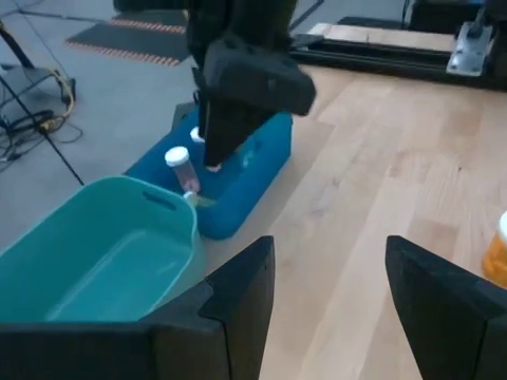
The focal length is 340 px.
If the robot turns its camera a little to the left, does the bottle at (176,157) move toward the middle of the view? yes
Would the teal bin at (106,260) get closer to the centre if the camera's view shifted left? yes
